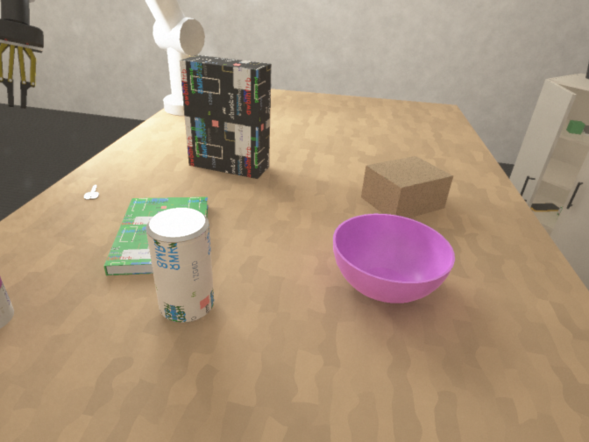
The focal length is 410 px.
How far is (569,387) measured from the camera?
17.08 inches

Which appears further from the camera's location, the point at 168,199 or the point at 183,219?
the point at 168,199

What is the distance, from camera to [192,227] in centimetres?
43.4

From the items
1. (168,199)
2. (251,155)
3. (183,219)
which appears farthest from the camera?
(251,155)

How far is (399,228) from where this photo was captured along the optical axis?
0.59m

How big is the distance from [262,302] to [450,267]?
233mm

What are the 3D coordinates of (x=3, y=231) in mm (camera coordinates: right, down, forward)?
(-441, 15, 620)

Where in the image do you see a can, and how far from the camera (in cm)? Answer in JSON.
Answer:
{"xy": [181, 264], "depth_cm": 43.3}

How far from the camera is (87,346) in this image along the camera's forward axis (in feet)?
1.46

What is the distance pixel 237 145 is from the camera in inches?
31.13

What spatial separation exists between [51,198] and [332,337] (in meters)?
0.55

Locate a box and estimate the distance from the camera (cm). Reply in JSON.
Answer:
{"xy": [227, 114], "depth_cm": 76.6}

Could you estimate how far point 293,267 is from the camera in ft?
1.91

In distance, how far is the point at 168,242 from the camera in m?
0.42

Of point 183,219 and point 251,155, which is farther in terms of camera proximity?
point 251,155

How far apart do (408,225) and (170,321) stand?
0.34 meters

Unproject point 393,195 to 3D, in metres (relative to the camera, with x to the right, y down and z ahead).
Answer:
(0.166, -0.043, 0.686)

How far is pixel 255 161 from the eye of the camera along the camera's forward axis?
0.80 meters

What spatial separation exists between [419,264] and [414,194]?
0.16 meters
